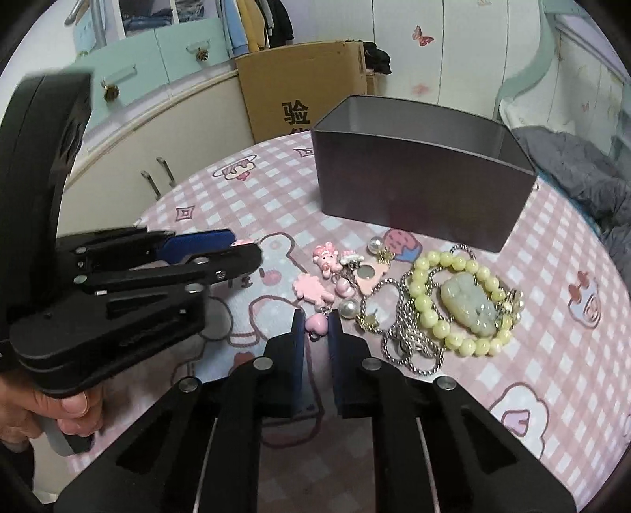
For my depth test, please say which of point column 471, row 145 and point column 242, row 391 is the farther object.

Point column 471, row 145 sits farther back.

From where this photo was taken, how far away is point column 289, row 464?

Its depth is about 0.081 meters.

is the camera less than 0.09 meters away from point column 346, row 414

yes

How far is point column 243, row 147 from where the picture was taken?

0.921 meters from the camera.

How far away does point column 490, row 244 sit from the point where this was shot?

Point column 490, row 244 sits about 0.136 meters away.

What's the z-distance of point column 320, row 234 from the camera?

The camera is 0.168 meters from point column 320, row 234.

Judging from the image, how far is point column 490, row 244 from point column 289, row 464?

roughly 0.177 meters

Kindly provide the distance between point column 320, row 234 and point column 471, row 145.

Around 0.159 meters, point to point.

